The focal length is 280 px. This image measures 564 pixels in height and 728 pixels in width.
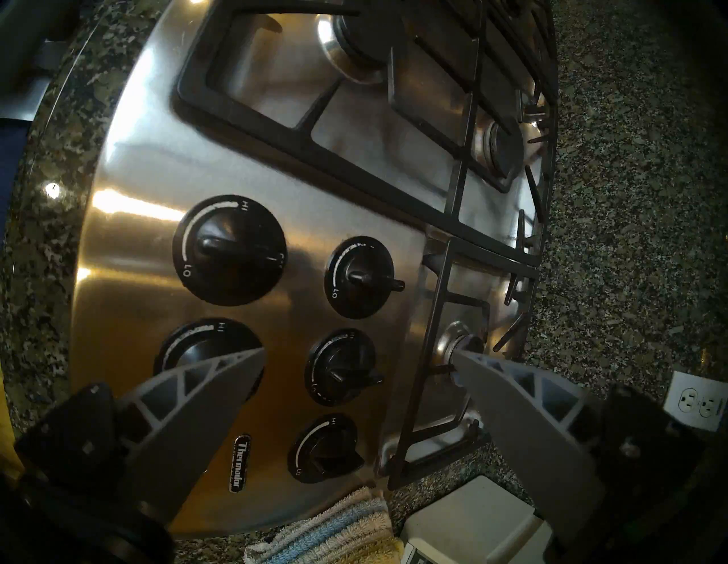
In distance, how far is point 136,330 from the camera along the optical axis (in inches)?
5.54

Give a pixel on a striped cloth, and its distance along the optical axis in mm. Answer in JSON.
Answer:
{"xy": [322, 532], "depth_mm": 212}

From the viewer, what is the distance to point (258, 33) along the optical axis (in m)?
0.172

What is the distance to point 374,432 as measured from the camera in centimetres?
26.5

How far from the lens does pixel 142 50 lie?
0.120 metres

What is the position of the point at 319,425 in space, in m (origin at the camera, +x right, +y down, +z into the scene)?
(-0.032, 0.121, 0.220)

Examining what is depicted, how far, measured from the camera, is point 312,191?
0.640 feet

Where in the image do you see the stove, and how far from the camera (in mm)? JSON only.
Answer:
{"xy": [156, 156], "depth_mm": 136}

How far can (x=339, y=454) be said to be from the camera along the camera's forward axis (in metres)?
0.218

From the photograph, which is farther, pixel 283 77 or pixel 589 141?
pixel 589 141

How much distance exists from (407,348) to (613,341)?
1.104 ft

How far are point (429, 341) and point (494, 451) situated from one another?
0.372 m

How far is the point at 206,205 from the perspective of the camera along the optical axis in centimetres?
15.3

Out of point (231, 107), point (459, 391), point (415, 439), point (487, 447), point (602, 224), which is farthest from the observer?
point (487, 447)

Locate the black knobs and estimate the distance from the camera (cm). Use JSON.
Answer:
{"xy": [228, 251], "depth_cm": 14.2}

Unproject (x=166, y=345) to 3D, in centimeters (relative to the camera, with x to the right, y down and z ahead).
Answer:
(-11.2, 3.9, 15.0)

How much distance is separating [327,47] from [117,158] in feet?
0.592

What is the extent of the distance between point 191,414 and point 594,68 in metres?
0.730

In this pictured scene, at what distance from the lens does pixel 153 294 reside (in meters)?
0.145

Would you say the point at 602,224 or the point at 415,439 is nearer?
the point at 415,439
